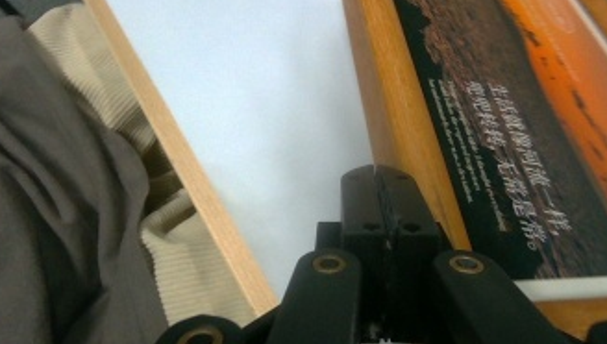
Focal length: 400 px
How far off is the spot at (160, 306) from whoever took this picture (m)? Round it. 0.22 meters
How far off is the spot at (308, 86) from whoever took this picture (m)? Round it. 0.19 meters
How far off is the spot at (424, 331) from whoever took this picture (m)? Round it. 0.07 meters
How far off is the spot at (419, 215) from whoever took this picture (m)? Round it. 0.08 meters
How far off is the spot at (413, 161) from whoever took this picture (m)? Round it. 0.12 meters
